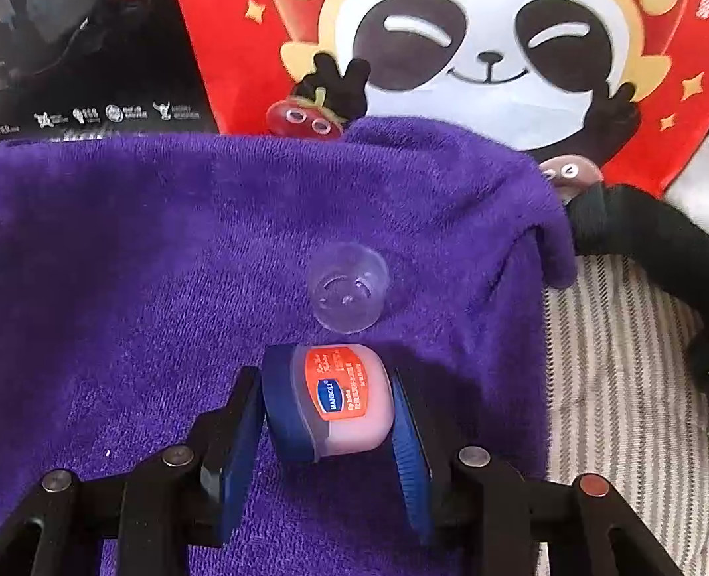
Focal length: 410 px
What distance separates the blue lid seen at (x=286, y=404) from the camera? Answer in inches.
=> 4.2
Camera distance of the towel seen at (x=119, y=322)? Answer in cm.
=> 14.1
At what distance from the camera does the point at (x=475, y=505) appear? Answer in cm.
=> 6.9
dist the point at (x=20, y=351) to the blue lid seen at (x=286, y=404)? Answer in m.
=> 0.131
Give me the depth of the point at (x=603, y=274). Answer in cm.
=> 16.0
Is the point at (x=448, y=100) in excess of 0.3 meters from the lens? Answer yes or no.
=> no
